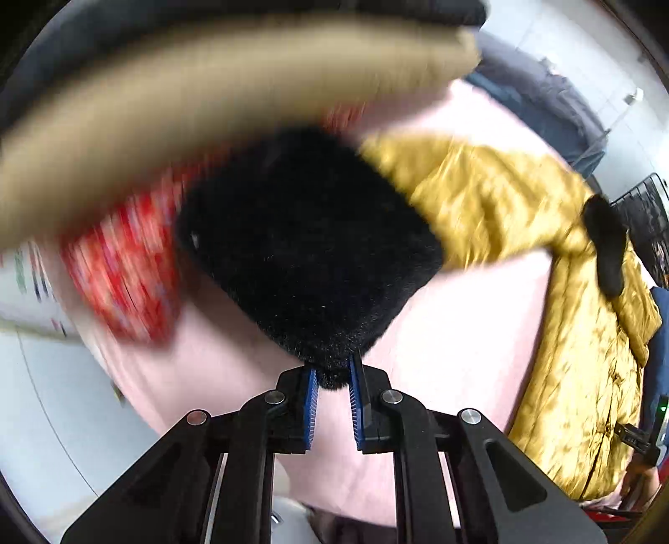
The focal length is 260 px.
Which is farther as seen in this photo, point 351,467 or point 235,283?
point 351,467

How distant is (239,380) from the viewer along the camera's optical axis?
0.509ft

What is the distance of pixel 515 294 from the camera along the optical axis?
194mm

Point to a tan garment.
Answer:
(209, 105)

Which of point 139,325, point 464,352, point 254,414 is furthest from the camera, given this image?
point 464,352

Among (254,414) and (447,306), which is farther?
(447,306)

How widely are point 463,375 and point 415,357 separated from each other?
0.146 ft

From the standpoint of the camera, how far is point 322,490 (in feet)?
0.449

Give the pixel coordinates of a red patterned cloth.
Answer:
(126, 268)

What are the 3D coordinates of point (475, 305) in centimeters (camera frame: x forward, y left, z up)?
(18.6, -11.6, -1.9)

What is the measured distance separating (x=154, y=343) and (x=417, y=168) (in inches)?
9.14

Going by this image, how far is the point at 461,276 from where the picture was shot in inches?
7.57

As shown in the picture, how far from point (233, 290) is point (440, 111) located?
1.070ft

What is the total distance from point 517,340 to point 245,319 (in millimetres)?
225

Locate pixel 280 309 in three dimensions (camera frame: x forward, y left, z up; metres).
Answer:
(0.107, 0.022, -0.011)

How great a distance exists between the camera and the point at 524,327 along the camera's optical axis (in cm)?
18.6

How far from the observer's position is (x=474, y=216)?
0.601ft

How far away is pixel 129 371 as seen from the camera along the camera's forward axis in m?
0.145

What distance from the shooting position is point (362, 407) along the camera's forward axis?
7.5 centimetres
